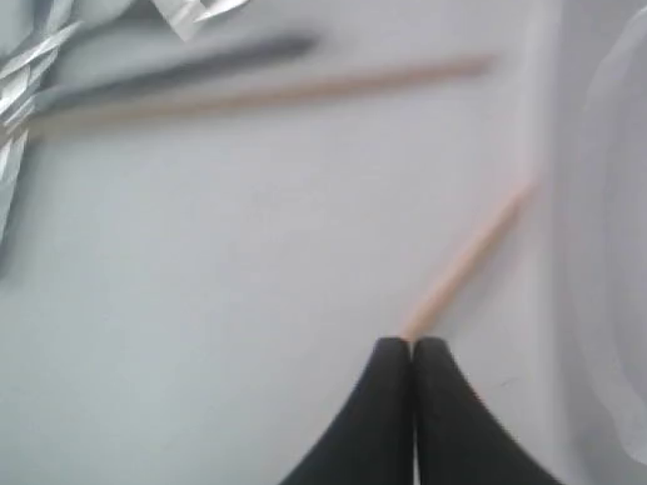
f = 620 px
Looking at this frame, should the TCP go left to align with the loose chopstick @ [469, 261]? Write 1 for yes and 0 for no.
0

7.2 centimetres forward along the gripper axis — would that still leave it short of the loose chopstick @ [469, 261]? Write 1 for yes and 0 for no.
1

